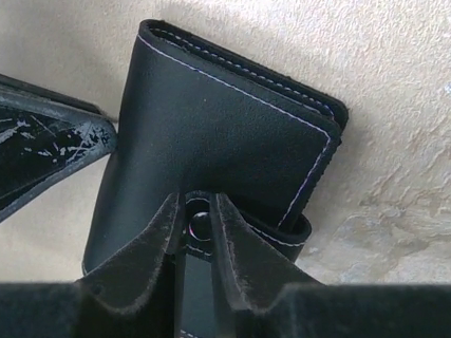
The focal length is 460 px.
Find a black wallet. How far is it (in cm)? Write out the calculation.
Position in the image: (228, 131)
Endpoints: (117, 145), (312, 192)
Size in the image = √((312 - 117)² + (192 - 145)²) = 201 px
True size ≈ 7.0 cm
Distance from the camera = focal length · true size / size in the image = 460 · 7.0 / 201 = 16.0 cm
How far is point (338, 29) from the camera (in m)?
0.134
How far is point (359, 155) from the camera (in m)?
0.145
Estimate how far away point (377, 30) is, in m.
0.130
